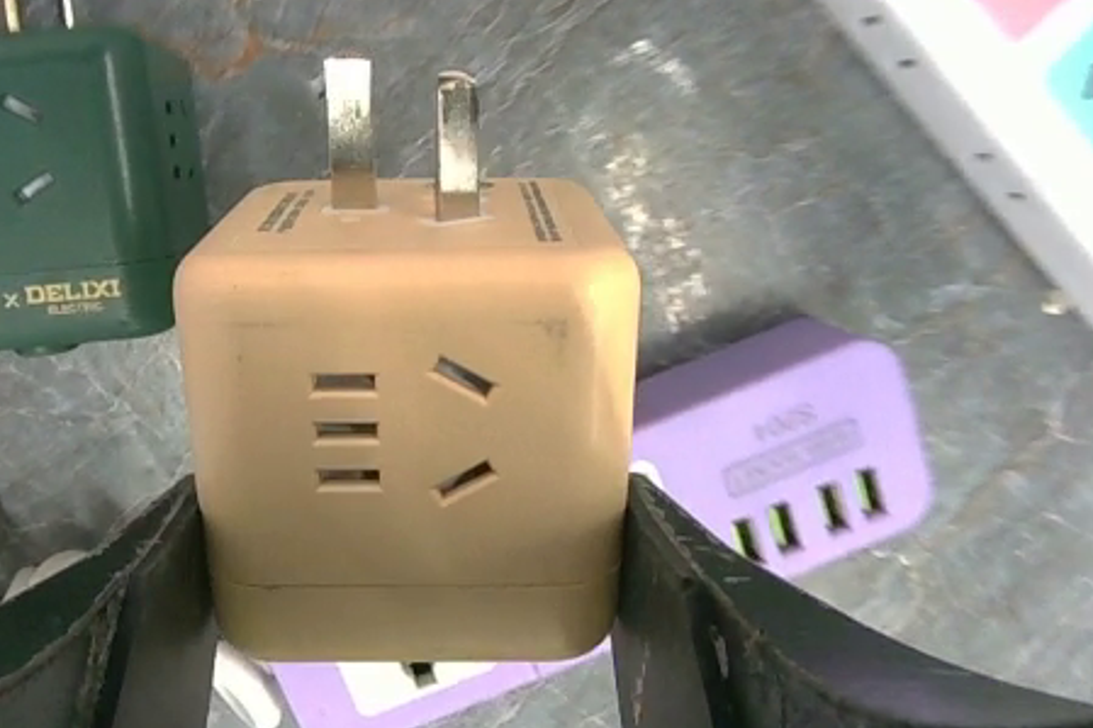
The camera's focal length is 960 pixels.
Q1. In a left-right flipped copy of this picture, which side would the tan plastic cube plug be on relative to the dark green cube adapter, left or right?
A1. Left

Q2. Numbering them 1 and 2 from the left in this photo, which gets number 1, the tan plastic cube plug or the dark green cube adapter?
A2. The dark green cube adapter

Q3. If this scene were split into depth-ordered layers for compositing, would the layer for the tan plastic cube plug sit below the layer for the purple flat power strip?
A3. No

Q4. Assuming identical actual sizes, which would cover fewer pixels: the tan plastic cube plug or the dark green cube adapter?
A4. The dark green cube adapter

